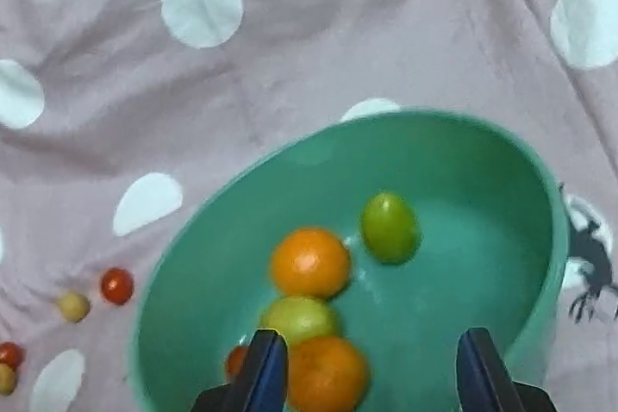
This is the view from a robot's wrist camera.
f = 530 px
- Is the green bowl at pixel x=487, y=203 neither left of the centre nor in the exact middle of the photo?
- Yes.
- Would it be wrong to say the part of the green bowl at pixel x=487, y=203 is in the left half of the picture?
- Yes.
